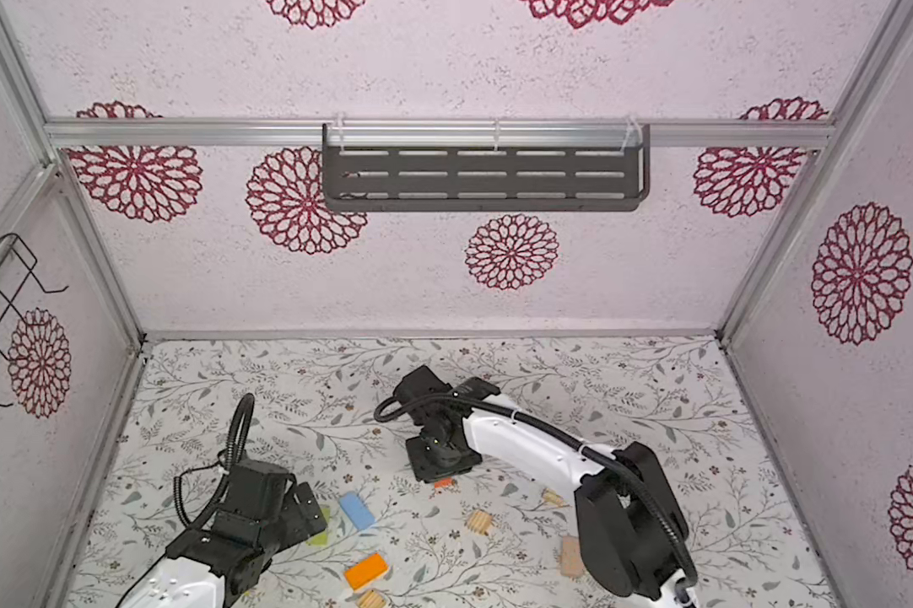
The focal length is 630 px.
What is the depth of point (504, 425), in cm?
69.4
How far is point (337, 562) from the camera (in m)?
0.940
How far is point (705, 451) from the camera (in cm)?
106.7
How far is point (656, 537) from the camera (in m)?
0.609
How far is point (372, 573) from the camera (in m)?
0.928
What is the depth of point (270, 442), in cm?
108.2
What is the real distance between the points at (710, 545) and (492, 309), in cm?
57.7
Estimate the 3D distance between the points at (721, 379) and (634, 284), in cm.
24.0
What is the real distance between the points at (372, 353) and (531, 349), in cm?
31.0
